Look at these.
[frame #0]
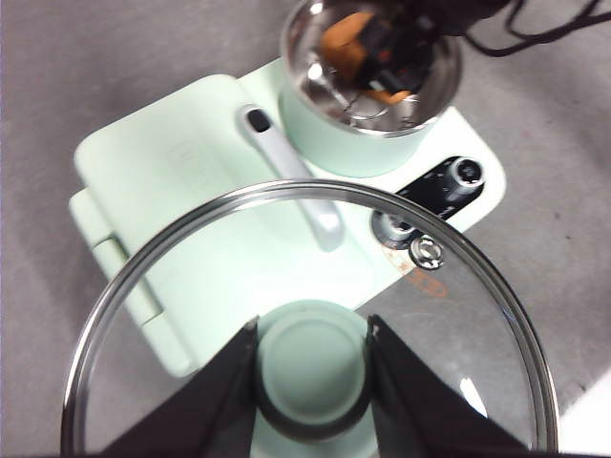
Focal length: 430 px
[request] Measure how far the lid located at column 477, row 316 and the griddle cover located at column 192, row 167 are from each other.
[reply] approximately 12.6 inches
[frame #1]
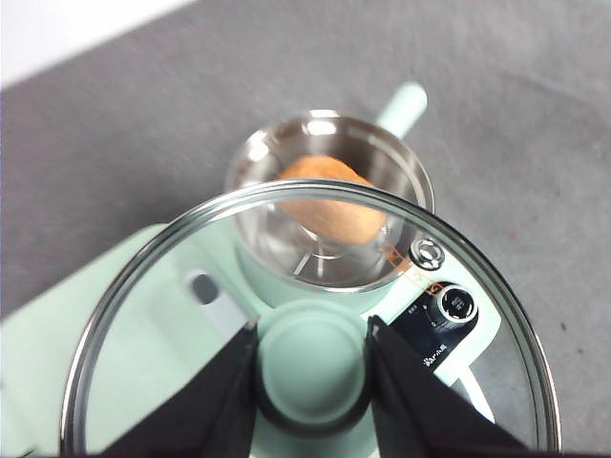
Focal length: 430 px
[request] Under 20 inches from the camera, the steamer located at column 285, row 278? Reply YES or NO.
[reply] YES
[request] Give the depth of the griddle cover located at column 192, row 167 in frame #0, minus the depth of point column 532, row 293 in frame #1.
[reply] -3.0 inches
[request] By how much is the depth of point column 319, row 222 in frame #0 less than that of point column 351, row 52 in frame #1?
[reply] 9.8 inches
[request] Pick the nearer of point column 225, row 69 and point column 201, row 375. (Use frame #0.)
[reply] point column 201, row 375
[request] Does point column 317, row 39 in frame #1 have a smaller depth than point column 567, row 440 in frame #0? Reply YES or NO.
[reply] NO
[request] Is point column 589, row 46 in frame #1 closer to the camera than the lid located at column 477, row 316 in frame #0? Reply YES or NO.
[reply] NO
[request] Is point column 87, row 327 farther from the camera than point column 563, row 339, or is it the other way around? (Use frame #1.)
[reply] point column 563, row 339
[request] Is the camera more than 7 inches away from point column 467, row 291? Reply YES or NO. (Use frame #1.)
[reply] YES
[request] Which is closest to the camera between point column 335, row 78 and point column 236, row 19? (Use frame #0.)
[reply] point column 335, row 78
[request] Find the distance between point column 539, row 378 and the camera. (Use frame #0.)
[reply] approximately 5.6 inches
